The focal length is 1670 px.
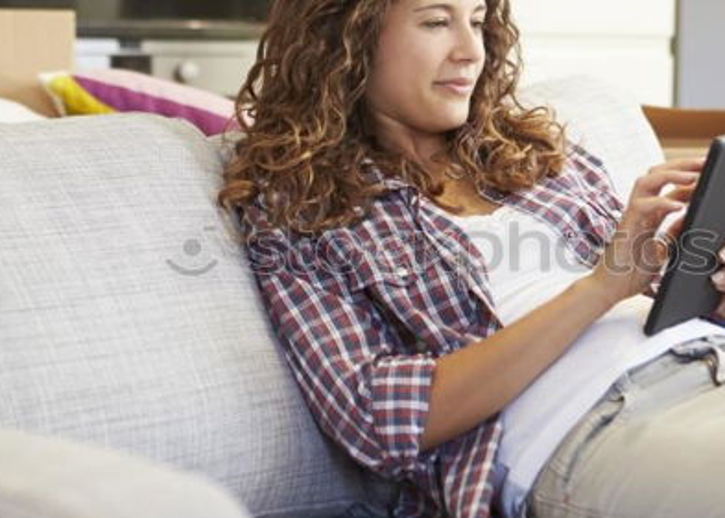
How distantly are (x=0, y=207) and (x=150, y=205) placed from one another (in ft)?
0.48

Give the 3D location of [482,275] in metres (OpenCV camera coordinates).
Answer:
(0.12, 0.02, 1.61)

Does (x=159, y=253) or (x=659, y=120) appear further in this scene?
(x=659, y=120)

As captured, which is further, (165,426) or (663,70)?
(663,70)

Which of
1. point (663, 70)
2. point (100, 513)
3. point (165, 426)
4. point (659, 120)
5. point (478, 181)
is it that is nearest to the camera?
point (100, 513)

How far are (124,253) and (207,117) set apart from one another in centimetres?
56

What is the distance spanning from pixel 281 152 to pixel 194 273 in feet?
0.57

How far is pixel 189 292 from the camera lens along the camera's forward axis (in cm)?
151

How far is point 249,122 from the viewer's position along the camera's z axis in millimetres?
2102

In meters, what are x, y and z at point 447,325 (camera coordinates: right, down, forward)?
(0.08, 0.06, 1.59)

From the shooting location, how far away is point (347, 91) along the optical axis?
1.69 meters

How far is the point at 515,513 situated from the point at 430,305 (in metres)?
0.21

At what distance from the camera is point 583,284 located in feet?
4.94

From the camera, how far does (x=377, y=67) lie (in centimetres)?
170

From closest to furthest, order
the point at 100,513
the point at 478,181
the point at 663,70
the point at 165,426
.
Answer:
the point at 100,513 → the point at 165,426 → the point at 478,181 → the point at 663,70

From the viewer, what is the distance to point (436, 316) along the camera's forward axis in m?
1.58

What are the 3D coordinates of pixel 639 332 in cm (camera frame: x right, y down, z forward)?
(26, 7, 157)

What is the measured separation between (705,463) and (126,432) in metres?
0.49

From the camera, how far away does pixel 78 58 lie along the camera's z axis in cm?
367

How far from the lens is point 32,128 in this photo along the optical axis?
1583 millimetres

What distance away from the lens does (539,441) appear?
151cm

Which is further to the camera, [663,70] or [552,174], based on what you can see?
[663,70]

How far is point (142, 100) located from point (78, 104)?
10cm
